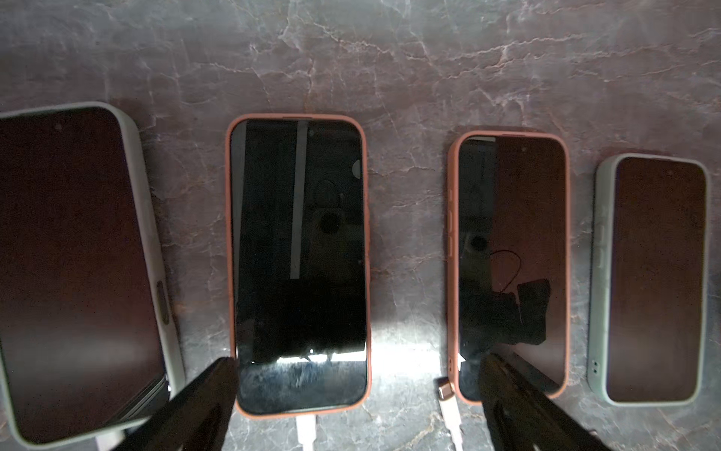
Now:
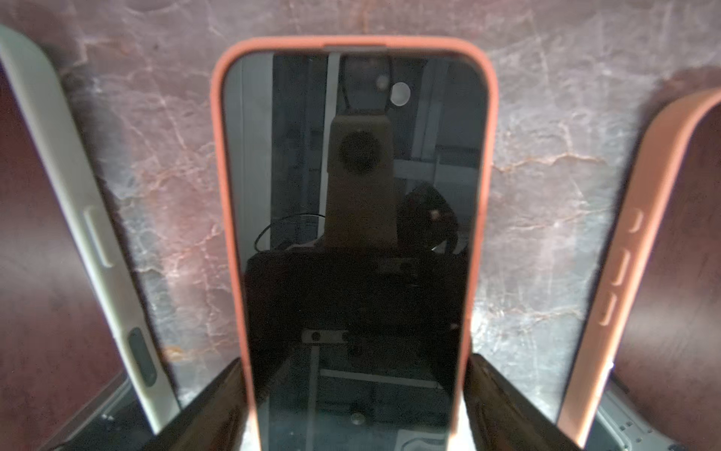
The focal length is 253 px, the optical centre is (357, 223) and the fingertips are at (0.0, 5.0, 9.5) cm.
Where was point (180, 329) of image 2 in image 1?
[188, 287]
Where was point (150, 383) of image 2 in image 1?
[166, 322]
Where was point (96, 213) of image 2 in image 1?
[148, 205]
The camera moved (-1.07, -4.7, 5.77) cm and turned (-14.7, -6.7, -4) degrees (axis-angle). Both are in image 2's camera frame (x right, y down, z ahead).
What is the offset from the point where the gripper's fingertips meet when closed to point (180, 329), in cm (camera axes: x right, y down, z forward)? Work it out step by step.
Match in image 1: (188, 287)
Lens distortion: small
Without the rotation = (188, 287) rotated by (14.7, 6.7, 4) degrees = (230, 209)
Shift in y = 209 - 329 = -120 px
Pixels from centre = 209 - 223 = -14 px
Depth = (focal length * move down - pixels from centre * move ahead) / shift = (253 * (-4.7) - (-14) * 5.77) / (-120) = (-1189.1 - (-80.78)) / (-120) = -1108.32 / (-120) = 9.2 cm
Right of the camera ≈ -6.5 cm
Down from the camera ≈ 3.6 cm
Offset = (right, down, depth) - fingertips = (-6.5, 3.6, 9.2) - (0.0, 5.0, 9.5) = (-6.5, -1.4, -0.3) cm
Between the fingers? no
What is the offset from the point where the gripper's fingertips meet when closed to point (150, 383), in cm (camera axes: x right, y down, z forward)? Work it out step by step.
Match in image 1: (166, 322)
Lens distortion: small
Without the rotation = (166, 322) rotated by (14.7, 6.7, 4) degrees = (214, 238)
Shift in y = 238 - 383 = -145 px
Pixels from centre = 238 - 223 = 15 px
Depth = (focal length * move down - pixels from centre * move ahead) / shift = (253 * (-4.7) - 15 * 5.77) / (-145) = (-1189.1 - 86.55) / (-145) = -1275.65 / (-145) = 8.8 cm
Right of the camera ≈ -7.2 cm
Down from the camera ≈ 5.3 cm
Offset = (right, down, depth) - fingertips = (-7.2, 5.3, 8.8) - (0.0, 5.0, 9.5) = (-7.2, 0.3, -0.7) cm
Between the fingers? no
